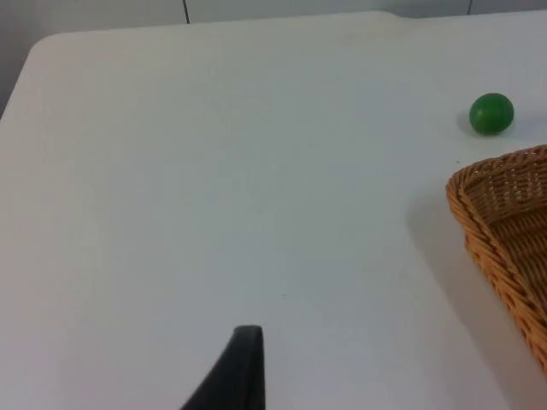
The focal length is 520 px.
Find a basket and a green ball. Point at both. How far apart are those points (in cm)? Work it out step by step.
Basket: at (498, 194), depth ~ 48.1 cm
Green ball: at (492, 111), depth ~ 55.9 cm
Gap in the image plane ~ 9.5 cm
Depth gap = 55.9 - 48.1 = 7.8 cm
Total distance = sqrt(gap in the image plane**2 + depth gap**2) = sqrt(9.5**2 + 7.8**2) = 12.3 cm
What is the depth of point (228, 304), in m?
0.458
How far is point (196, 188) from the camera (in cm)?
55.3
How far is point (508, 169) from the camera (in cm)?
47.6
